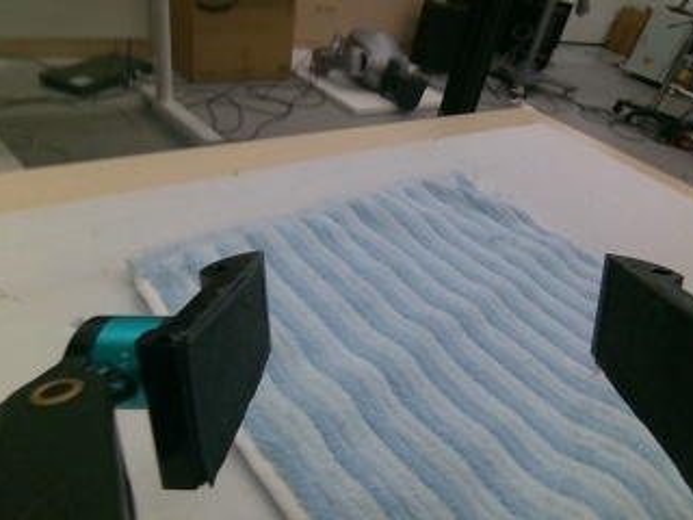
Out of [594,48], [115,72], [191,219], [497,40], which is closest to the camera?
[191,219]

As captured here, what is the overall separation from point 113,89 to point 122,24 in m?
0.411

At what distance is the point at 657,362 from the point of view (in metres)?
0.077

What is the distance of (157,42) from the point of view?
1706 mm

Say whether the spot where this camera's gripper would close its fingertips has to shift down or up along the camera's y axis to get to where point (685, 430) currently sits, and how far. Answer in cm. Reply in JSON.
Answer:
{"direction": "down", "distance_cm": 1.9}

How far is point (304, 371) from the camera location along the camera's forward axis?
202 millimetres

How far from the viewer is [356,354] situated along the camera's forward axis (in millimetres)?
215

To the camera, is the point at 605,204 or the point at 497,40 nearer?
the point at 605,204

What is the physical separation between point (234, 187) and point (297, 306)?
0.377ft

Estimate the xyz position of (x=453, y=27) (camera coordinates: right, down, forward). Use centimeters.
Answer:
(67.6, -146.6, 290.1)

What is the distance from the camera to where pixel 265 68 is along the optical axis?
7.967ft

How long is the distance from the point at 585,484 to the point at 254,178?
0.257 meters

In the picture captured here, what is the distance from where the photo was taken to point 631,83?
12.947 ft

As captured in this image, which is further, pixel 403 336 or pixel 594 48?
pixel 594 48

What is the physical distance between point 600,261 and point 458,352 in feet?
0.526

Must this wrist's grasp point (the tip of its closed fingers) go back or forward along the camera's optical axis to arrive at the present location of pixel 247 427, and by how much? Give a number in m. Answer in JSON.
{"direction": "forward", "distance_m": 0.066}

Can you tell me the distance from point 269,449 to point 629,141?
10.713ft

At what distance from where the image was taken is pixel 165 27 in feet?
5.544

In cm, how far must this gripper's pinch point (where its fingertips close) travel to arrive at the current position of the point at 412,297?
14.1

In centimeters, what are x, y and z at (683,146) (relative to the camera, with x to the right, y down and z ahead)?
(221.2, -74.9, 289.5)

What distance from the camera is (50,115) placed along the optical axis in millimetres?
1731

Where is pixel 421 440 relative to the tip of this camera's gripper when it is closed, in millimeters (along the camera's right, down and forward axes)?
(10, 64, 71)

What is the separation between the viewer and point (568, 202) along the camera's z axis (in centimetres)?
38.3

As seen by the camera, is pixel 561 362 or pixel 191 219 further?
pixel 191 219

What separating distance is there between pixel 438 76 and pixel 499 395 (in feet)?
9.992

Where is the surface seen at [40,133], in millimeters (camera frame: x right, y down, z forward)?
(-1001, -416, 1622)

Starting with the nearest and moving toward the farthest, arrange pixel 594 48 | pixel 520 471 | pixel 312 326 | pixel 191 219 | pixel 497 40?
pixel 520 471, pixel 312 326, pixel 191 219, pixel 497 40, pixel 594 48
